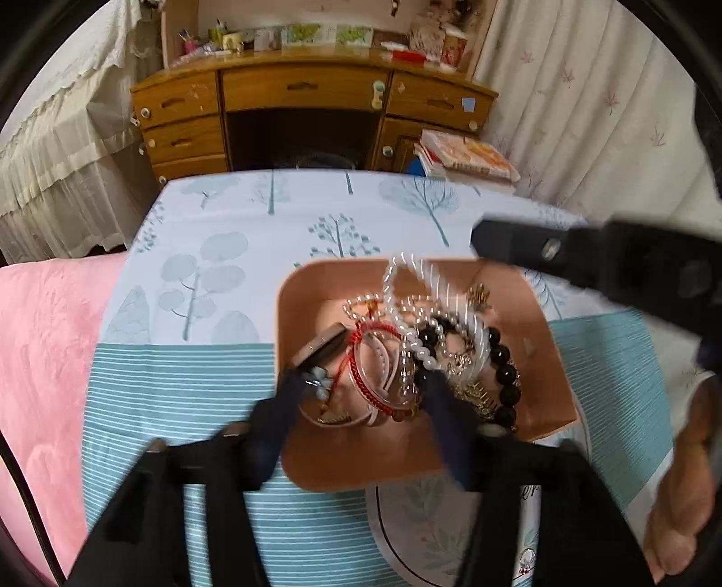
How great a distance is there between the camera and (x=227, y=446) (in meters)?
0.068

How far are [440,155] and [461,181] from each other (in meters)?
0.093

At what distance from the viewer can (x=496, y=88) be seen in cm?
62.5

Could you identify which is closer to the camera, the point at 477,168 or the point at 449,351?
the point at 449,351

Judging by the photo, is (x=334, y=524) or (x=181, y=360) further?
(x=181, y=360)

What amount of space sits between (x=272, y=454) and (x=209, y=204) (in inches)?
10.22

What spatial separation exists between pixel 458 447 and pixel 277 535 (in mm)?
127

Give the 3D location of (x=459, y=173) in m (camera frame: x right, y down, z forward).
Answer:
(0.249, -0.331, 0.602)

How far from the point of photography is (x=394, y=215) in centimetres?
26.4

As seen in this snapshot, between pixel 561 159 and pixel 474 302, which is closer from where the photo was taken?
pixel 474 302

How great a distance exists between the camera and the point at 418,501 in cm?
13.7

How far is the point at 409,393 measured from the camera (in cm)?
15.8

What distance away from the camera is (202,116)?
2.003 ft

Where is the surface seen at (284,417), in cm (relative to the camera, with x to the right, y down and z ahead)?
(-2.7, 4.0, 9.2)

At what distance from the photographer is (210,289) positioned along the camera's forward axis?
0.641ft

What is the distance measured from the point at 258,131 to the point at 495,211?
986mm

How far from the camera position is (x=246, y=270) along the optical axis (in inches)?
8.21

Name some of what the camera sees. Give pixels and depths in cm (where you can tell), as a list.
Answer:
- white plate (406,533): 12.5 cm
- red cord bracelet (361,361)
- pink tray (537,407): 16.0 cm
- white pearl bracelet (406,289)
- pink blanket (41,361)
- black bead bracelet (503,366)
